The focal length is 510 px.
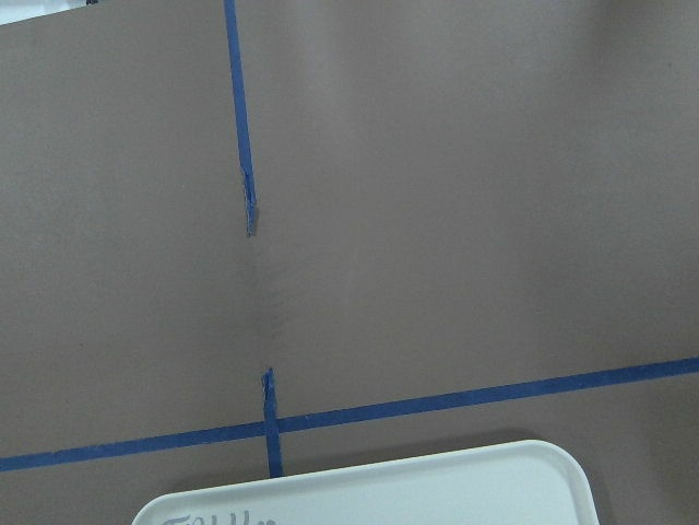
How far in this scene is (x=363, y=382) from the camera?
1.190 feet

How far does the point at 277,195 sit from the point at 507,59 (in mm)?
216

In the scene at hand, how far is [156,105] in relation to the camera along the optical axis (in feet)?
1.446

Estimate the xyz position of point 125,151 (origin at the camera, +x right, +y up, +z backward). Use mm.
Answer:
(-192, 97, -433)

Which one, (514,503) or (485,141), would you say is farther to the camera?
(485,141)

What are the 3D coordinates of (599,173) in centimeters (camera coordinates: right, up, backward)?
(18.6, 6.9, -38.0)

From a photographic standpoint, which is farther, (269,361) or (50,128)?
(50,128)

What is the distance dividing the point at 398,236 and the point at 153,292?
19.6cm

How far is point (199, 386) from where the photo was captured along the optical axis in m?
0.376

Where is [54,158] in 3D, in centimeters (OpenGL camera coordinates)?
(-25.7, 9.3, -44.0)

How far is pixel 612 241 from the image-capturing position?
1.201ft

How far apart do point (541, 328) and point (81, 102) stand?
0.429m

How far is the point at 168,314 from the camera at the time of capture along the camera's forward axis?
0.393 m

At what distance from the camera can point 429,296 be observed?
37.2 cm

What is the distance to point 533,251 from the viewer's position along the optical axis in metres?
0.371

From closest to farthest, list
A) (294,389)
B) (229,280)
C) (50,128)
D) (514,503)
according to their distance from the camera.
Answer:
(514,503) → (294,389) → (229,280) → (50,128)

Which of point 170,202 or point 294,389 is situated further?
point 170,202

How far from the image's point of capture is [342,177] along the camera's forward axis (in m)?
0.403

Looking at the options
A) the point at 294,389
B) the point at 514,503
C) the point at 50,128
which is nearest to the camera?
the point at 514,503

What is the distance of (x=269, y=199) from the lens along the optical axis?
40.6cm

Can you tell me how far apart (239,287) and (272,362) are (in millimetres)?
64

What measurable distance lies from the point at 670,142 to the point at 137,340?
43.0 cm

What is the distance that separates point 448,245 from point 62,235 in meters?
0.314
